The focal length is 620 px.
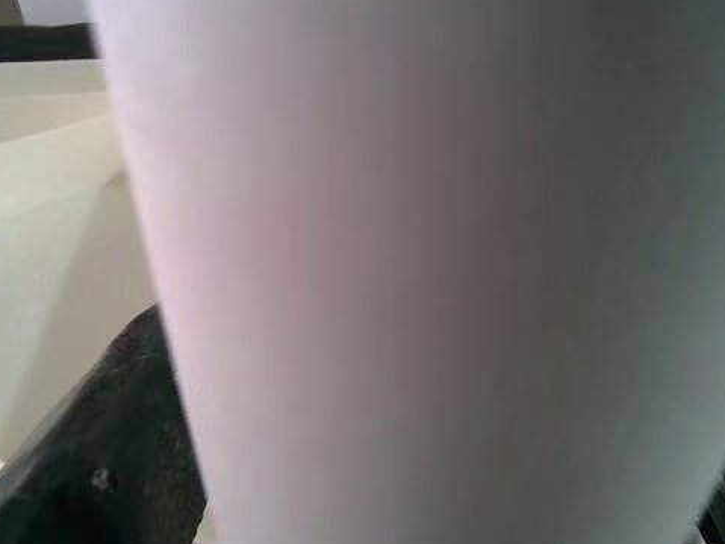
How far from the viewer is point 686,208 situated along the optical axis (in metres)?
0.04

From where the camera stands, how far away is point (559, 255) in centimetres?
4.7

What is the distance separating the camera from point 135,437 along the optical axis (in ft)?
0.21

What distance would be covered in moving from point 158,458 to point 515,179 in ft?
0.16

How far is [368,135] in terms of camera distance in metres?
0.05

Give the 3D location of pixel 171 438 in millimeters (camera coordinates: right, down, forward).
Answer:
(-21, 18, 68)

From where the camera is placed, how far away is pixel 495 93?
4.2cm

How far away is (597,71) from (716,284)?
0.02 meters

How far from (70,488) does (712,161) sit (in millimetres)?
64

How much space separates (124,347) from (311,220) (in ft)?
0.11

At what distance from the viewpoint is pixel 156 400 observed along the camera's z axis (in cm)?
6.8

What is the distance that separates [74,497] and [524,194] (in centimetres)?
5.1

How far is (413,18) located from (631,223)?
2.2 cm

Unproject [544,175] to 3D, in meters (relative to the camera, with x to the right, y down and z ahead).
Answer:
(0.013, -0.007, 0.044)

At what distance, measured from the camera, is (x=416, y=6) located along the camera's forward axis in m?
0.04

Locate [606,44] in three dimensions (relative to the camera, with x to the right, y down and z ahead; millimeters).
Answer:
(17, -15, 40)

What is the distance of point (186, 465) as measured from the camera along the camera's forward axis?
70mm

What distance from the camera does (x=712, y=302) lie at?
5.1cm
